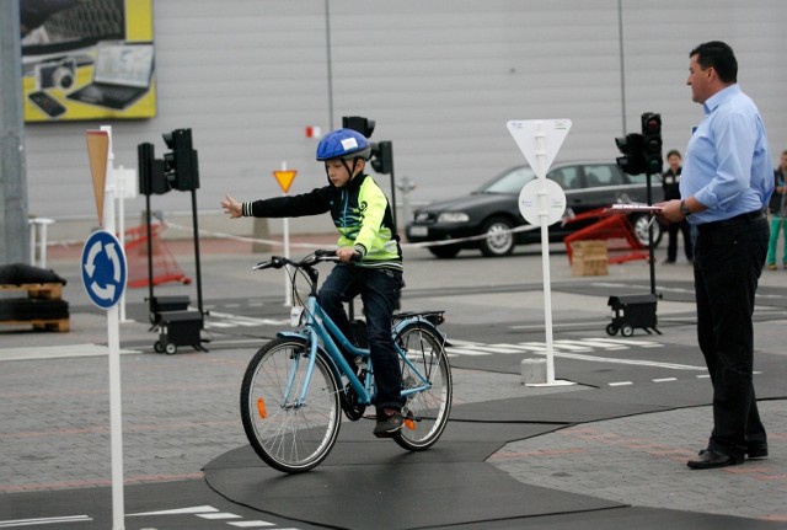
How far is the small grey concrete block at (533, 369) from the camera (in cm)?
1352.3
